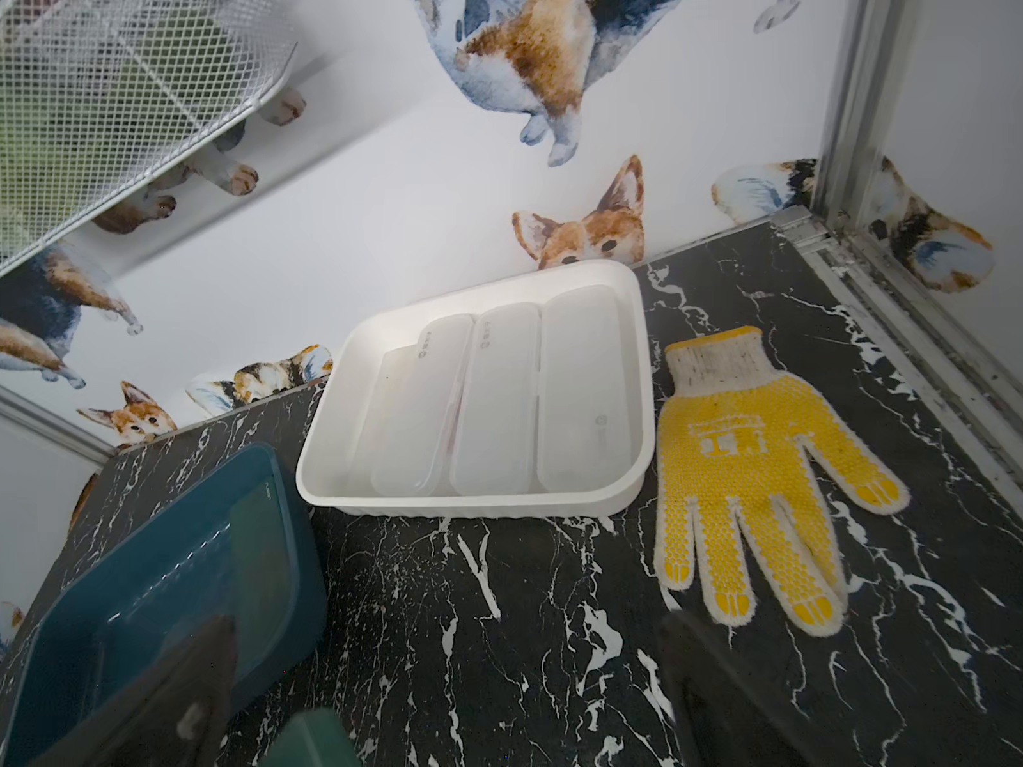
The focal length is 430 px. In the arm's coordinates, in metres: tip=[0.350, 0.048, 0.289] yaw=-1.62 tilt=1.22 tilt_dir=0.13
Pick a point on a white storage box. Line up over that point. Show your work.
White storage box: pixel (470, 509)
Where the gripper would land: (632, 740)
Offset right in the picture ≈ -0.084 m
Offset up in the picture ≈ 0.141 m
Picture right, in the arm's axes = (cos(yaw), sin(yaw)) = (cos(-1.62), sin(-1.62)) = (-0.049, -0.999)
Picture up, in the arm's axes = (-sin(yaw), cos(yaw)) = (0.999, -0.049)
Move = offset right × picture right + offset up × picture up = -0.084 × (-0.049, -0.999) + 0.141 × (0.999, -0.049) = (0.145, 0.077) m
Target = tip + move = (0.350, 0.048) + (0.145, 0.077) = (0.495, 0.125) m
Length of the move = √(0.145² + 0.077²) = 0.164 m
Lined up before moving (within 0.02 m)? 0.164 ≥ 0.02, so no
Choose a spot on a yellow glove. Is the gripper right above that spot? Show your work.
Yellow glove: pixel (750, 464)
Where the gripper would land: (632, 740)
Offset right in the picture ≈ 0.129 m
Offset up in the picture ≈ 0.157 m
Picture right, in the arm's axes = (cos(yaw), sin(yaw)) = (cos(-1.62), sin(-1.62)) = (-0.049, -0.999)
Picture up, in the arm's axes = (-sin(yaw), cos(yaw)) = (0.999, -0.049)
Move = offset right × picture right + offset up × picture up = 0.129 × (-0.049, -0.999) + 0.157 × (0.999, -0.049) = (0.151, -0.137) m
Target = tip + move = (0.350, 0.048) + (0.151, -0.137) = (0.501, -0.089) m
Length of the move = √(0.151² + (-0.137)²) = 0.204 m
Lined up (within 0.02 m)? 0.204 ≥ 0.02, so no
